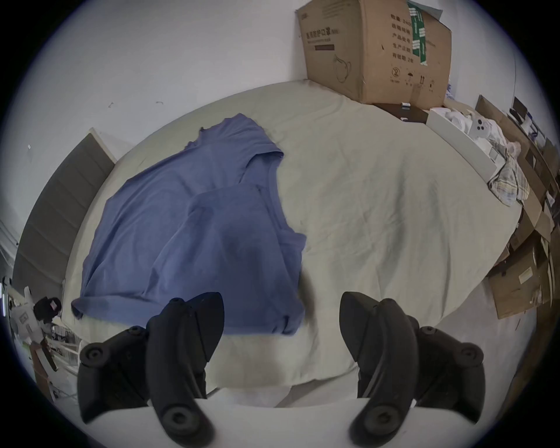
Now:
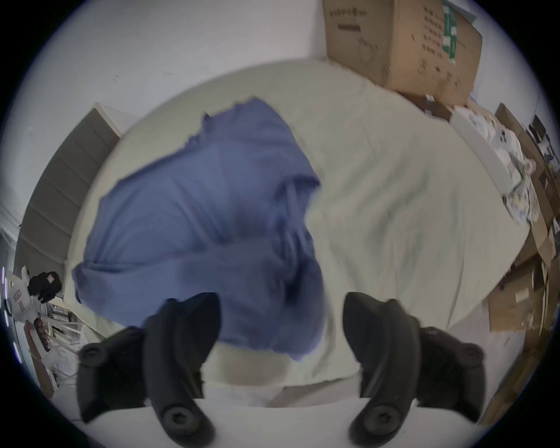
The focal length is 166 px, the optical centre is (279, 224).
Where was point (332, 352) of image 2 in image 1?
[317, 349]
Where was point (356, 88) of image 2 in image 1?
[333, 104]
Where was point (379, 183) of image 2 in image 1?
[355, 188]
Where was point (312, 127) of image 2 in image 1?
[291, 145]
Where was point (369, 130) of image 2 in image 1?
[344, 141]
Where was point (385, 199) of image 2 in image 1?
[360, 202]
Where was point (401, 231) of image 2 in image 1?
[379, 229]
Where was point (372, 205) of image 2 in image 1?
[347, 209]
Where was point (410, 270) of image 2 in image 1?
[392, 266]
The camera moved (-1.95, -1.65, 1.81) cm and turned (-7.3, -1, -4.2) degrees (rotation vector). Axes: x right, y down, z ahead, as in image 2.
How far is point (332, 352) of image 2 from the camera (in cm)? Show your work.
Match in image 1: (317, 349)
Lens distortion: too large to triangulate
Depth by eye ≈ 13.6 cm
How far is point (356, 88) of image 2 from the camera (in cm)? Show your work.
Match in image 1: (333, 104)
Lens distortion: too large to triangulate
Depth by eye ≈ 34.7 cm
